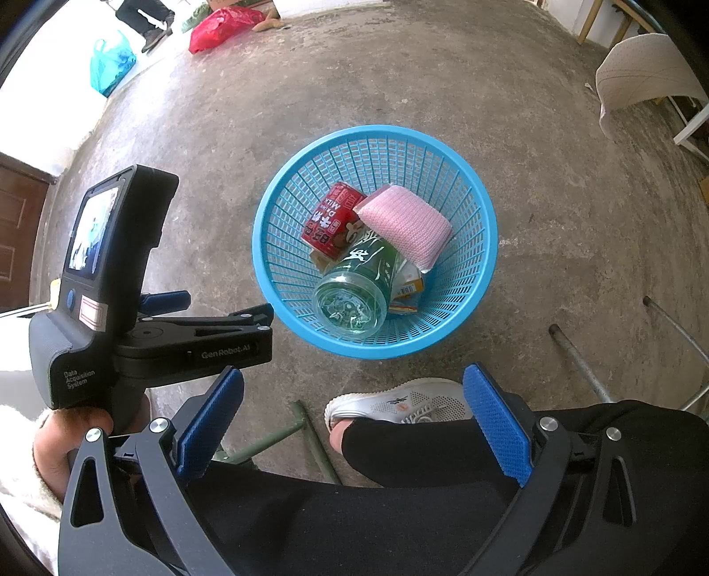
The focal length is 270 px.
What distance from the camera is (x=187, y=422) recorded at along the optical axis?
74 mm

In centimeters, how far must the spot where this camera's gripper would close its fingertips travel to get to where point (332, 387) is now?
35.4

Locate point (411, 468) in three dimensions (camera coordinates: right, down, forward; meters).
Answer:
(0.064, 0.182, 0.236)

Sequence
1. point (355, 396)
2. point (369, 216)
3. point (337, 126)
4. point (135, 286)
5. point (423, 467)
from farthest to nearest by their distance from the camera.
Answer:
point (337, 126), point (355, 396), point (369, 216), point (423, 467), point (135, 286)

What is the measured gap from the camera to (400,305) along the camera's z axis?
35.4 centimetres

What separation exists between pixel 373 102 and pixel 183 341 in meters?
0.622

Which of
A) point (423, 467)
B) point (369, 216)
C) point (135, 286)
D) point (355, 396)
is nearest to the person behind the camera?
point (135, 286)

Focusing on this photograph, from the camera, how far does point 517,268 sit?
16.73 inches

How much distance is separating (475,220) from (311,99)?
21.09 inches

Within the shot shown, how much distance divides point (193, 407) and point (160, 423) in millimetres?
16

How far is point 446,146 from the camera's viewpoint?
0.248 m

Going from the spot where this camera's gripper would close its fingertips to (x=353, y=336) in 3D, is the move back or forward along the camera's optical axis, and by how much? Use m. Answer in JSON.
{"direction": "forward", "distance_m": 0.127}

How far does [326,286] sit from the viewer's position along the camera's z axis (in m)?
0.245

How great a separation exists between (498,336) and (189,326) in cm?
45.4

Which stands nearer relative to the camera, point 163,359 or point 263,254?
point 163,359

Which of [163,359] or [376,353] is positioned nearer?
[163,359]

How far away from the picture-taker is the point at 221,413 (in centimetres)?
9.2

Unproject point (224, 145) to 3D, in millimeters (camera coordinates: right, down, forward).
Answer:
(-318, -376, 568)

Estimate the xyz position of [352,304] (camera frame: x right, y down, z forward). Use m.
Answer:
(0.002, 0.010, 0.241)

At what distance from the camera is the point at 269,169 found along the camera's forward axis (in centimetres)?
53.2

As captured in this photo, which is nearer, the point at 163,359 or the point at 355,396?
the point at 163,359

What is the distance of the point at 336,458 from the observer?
0.437 metres

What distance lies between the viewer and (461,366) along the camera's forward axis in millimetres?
425

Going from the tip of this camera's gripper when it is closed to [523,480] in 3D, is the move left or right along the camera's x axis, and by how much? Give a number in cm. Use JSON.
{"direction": "right", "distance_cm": 5.1}

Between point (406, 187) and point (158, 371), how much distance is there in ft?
1.164

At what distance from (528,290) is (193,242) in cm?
70.2

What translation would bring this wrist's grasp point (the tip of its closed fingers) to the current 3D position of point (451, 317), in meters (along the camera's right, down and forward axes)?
(0.090, -0.015, 0.104)
